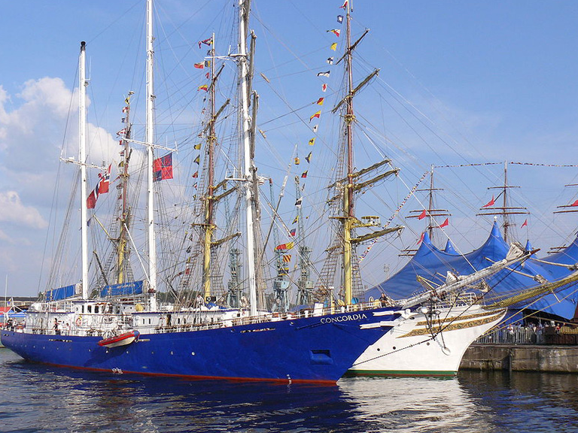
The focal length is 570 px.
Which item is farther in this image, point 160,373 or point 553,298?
point 553,298

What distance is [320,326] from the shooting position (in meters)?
31.2

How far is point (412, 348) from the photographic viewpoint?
3790 cm

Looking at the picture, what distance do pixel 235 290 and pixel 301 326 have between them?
140 feet

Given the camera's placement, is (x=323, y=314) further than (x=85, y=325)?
No

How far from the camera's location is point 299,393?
29.0m

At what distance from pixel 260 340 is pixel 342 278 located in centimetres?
1553

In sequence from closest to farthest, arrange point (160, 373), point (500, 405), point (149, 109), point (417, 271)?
point (500, 405) < point (160, 373) < point (149, 109) < point (417, 271)

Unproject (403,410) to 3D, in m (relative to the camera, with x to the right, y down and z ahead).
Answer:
(5.10, 8.65, 25.14)

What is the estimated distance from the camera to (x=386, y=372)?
38221 mm

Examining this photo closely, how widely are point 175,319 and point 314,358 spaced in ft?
38.0

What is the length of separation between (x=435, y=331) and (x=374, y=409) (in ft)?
41.7

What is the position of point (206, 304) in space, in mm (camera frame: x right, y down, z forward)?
(-6329, 6740, 43428)

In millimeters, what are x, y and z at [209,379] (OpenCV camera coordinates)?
(-4864, 9987, 34657)

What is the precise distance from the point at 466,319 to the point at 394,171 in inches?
491

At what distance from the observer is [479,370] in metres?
41.3

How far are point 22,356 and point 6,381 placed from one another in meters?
17.9

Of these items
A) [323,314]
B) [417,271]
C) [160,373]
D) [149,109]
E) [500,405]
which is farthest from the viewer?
[417,271]

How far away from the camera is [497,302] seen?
38613 millimetres

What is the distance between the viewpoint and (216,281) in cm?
5086

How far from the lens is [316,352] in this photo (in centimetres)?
3182

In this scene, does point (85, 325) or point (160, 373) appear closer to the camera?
point (160, 373)

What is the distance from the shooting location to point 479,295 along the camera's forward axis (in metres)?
40.5
